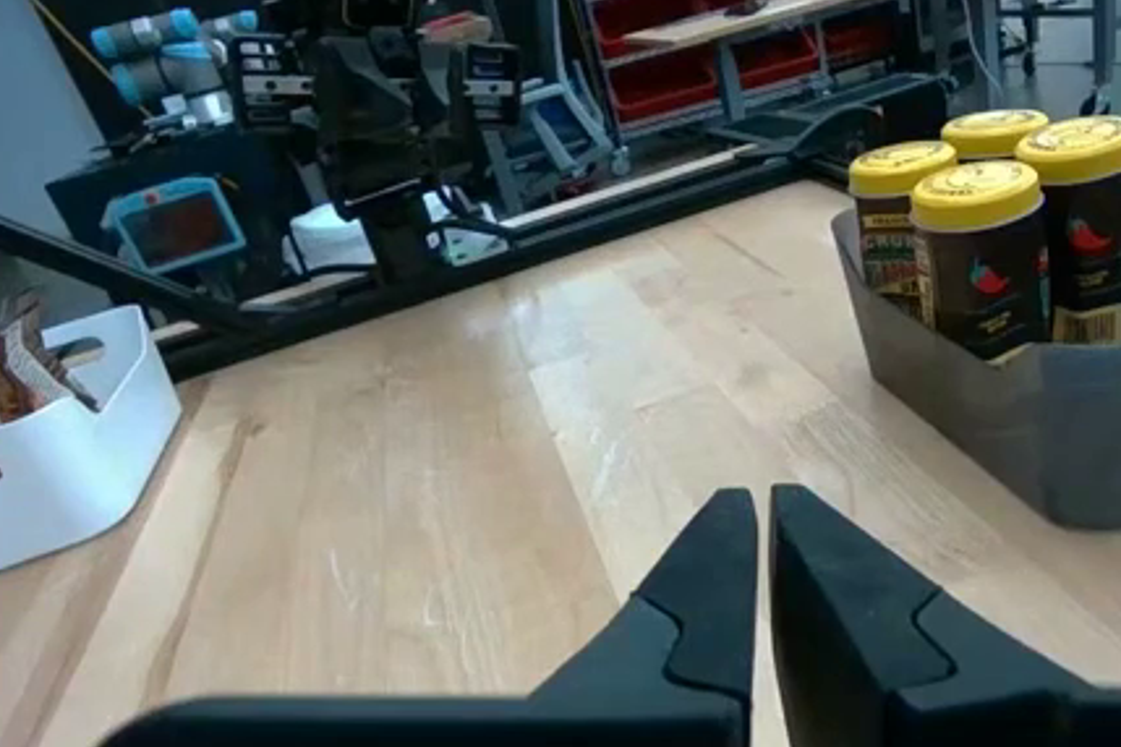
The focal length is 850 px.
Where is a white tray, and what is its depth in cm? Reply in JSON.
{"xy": [77, 458], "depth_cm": 47.5}
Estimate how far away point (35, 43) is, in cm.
413.6
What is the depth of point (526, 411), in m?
0.50
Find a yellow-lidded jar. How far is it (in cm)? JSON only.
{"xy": [894, 165], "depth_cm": 37.5}
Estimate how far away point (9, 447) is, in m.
0.45
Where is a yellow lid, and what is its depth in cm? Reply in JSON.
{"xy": [1080, 150], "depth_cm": 33.5}
